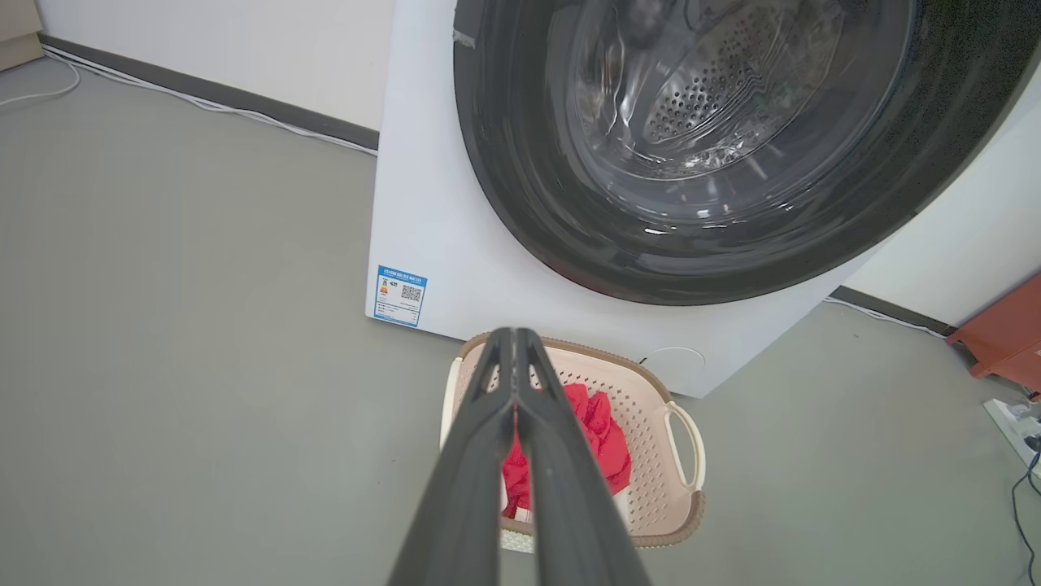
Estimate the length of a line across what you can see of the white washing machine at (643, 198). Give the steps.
Actual span: about 59.0 cm
Endpoints: (375, 198), (931, 198)
Apparent span = 931 - 375 = 556 px
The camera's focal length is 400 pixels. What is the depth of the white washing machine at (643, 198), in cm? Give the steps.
Distance from the camera = focal length * actual span / apparent span = 400 * 59.0 / 556 = 42.4 cm
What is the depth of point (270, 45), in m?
0.933
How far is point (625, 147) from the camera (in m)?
0.449
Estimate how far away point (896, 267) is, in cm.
107.7
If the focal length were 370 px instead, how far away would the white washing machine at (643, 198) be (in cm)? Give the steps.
Distance from the camera = focal length * actual span / apparent span = 370 * 59.0 / 556 = 39.3 cm
